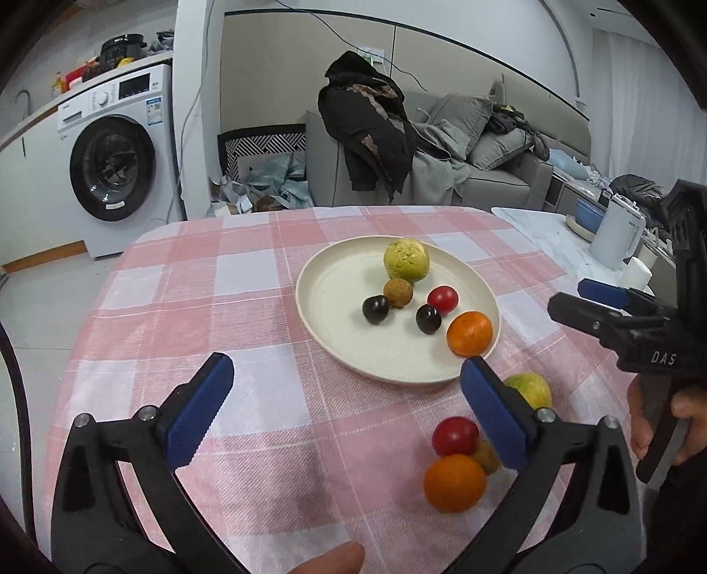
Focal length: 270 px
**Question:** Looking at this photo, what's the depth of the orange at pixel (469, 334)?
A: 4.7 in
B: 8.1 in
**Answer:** B

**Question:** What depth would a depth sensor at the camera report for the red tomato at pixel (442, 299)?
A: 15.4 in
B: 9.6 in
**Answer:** B

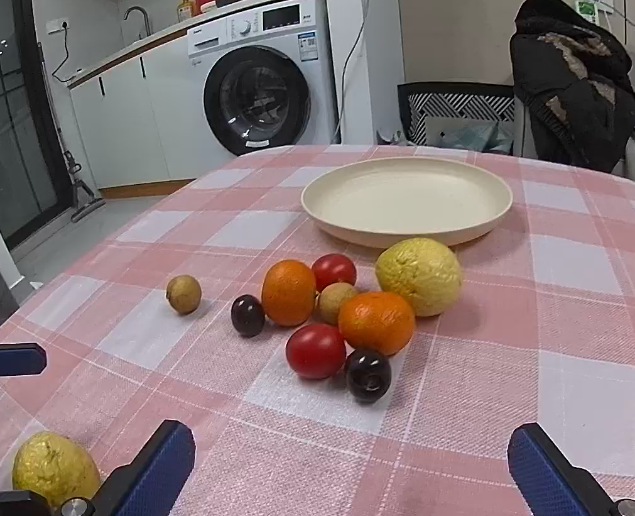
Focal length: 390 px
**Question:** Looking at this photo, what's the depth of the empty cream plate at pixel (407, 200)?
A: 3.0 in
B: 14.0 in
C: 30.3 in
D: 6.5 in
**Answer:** B

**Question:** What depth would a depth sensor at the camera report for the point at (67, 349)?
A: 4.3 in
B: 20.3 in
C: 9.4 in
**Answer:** C

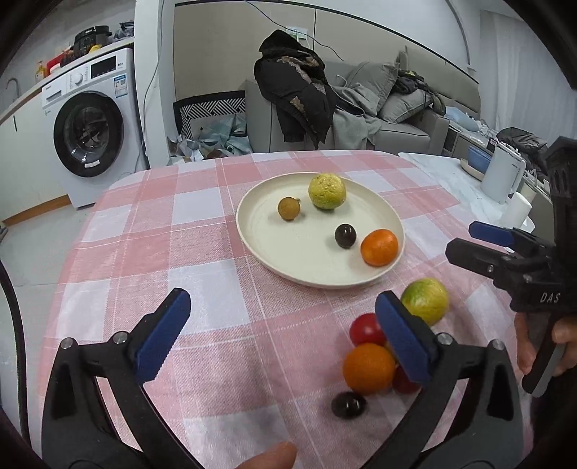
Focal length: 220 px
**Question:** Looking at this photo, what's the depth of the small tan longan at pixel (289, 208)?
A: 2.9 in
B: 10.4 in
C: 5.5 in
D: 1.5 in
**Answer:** B

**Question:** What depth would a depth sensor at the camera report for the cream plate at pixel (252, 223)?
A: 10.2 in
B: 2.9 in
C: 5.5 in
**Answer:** A

